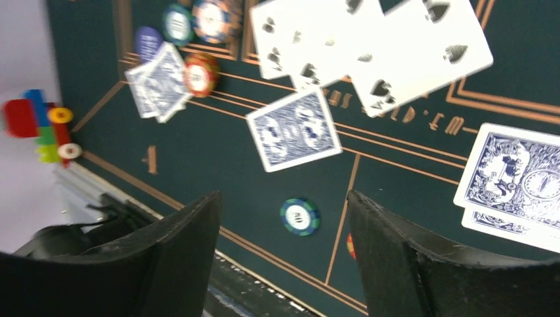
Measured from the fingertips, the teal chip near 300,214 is 14.1 cm away.
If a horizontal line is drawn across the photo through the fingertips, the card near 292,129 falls above it.
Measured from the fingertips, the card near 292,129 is 13.7 cm away.
